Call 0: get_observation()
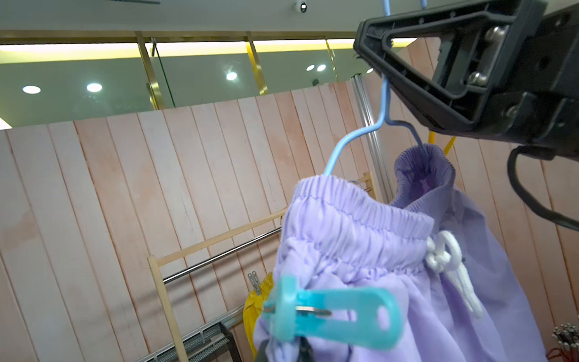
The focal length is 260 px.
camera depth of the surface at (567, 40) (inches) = 4.4
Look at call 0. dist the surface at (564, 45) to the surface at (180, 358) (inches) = 20.8
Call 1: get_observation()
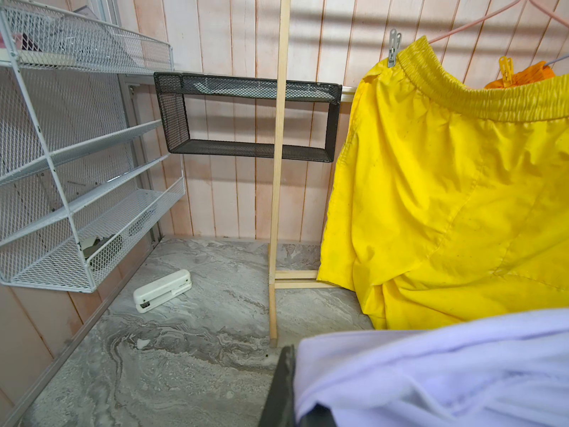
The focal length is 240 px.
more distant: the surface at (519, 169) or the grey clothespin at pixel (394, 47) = grey clothespin at pixel (394, 47)
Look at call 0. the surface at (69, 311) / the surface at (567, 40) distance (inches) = 30.0
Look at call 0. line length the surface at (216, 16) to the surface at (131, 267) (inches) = 74.4
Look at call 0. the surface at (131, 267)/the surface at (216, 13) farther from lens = surface at (216, 13)
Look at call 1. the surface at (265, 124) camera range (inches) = 22.6
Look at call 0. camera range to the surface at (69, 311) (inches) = 20.3
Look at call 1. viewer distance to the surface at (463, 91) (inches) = 13.1
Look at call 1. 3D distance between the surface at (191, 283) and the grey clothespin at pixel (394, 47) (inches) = 23.2
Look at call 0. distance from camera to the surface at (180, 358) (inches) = 16.1
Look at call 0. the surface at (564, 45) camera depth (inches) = 4.4
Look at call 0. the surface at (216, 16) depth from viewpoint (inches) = 77.1
